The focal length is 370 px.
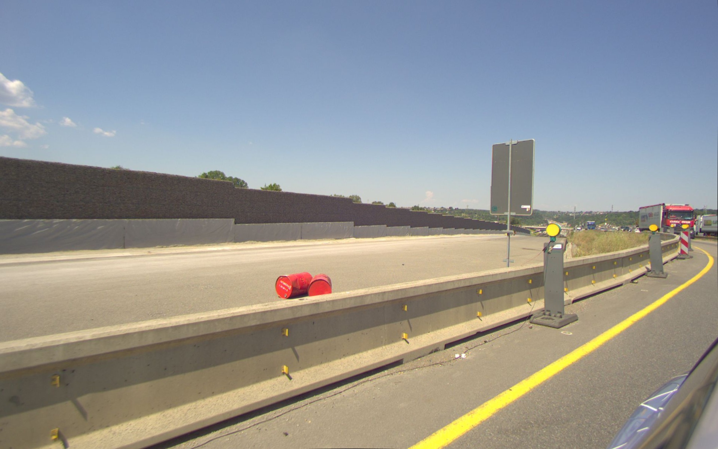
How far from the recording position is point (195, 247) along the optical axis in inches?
949

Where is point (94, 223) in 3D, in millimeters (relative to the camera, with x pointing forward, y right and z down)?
(21978, -15401, 163)

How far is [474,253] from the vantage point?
25.8 m

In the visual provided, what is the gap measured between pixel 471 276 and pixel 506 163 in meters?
5.19

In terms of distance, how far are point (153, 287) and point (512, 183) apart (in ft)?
34.3

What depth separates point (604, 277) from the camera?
27.5 feet

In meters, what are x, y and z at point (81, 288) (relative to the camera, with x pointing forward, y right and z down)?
(9.95, -7.32, 1.75)

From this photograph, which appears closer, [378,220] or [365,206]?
[365,206]

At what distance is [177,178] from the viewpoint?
26.8 m

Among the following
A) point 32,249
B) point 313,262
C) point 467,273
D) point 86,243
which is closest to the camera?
point 467,273

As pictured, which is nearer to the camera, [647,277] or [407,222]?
[647,277]

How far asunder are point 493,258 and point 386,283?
12682mm

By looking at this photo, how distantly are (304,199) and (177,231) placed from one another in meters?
15.3

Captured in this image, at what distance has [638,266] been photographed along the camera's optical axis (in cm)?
1045

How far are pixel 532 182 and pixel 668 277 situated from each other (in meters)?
4.45

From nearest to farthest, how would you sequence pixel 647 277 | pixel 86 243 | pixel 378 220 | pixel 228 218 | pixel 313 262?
1. pixel 647 277
2. pixel 313 262
3. pixel 86 243
4. pixel 228 218
5. pixel 378 220

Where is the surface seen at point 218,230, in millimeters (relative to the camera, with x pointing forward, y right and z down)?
(29809, -10883, 812)

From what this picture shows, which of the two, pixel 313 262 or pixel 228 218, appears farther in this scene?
pixel 228 218

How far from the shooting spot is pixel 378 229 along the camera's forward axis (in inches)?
2157

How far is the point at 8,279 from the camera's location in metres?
11.1

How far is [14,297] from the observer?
8.72m

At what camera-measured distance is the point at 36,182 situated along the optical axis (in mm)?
19752

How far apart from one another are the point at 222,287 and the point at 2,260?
11.7 meters
